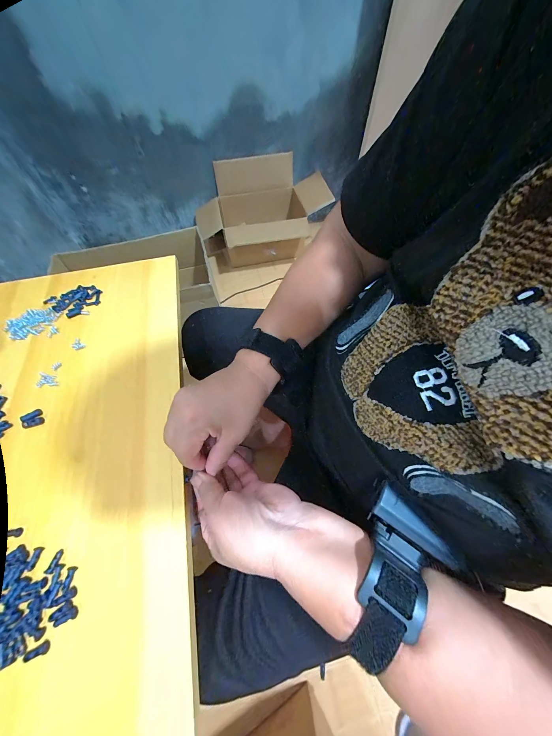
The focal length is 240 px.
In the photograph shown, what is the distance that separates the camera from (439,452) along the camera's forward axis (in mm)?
151

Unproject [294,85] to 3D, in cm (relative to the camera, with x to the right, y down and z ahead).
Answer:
(6.5, -100.0, 85.5)

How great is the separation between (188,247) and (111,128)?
1.182ft

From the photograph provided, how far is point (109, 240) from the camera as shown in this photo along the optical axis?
1.096 m

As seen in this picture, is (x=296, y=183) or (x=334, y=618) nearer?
(x=334, y=618)

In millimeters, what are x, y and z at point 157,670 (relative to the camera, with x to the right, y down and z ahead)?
(-134, 343, 273)

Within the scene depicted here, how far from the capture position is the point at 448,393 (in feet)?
0.536

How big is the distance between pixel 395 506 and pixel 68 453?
0.322 meters

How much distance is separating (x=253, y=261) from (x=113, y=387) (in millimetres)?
990

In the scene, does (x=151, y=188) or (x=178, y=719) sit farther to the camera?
(x=151, y=188)

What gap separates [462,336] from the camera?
0.432ft

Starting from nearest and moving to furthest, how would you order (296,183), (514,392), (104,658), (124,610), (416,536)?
(514,392), (416,536), (104,658), (124,610), (296,183)

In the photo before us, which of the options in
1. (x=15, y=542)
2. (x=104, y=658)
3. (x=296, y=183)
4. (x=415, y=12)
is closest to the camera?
(x=15, y=542)

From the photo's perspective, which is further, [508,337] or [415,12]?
[415,12]

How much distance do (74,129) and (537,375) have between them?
118.5cm

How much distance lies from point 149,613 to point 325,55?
1578mm

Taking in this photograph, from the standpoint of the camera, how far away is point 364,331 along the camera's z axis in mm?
221

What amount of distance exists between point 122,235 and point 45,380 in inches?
43.63

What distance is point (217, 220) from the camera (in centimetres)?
119.6

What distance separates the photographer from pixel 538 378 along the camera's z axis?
0.352 feet

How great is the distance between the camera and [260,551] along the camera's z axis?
17.5 centimetres

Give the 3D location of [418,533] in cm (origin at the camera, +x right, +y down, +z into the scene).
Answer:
(10.3, 11.9, 17.4)

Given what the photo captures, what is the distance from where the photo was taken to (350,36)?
86.4 cm
